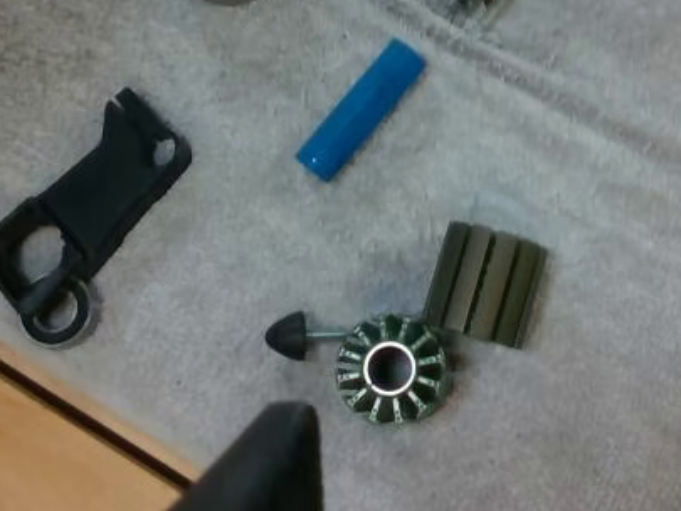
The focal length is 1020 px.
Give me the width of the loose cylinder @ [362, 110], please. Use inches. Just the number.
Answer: 0.7
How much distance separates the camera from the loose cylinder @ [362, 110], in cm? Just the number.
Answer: 41.6
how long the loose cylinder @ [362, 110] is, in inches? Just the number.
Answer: 2.6
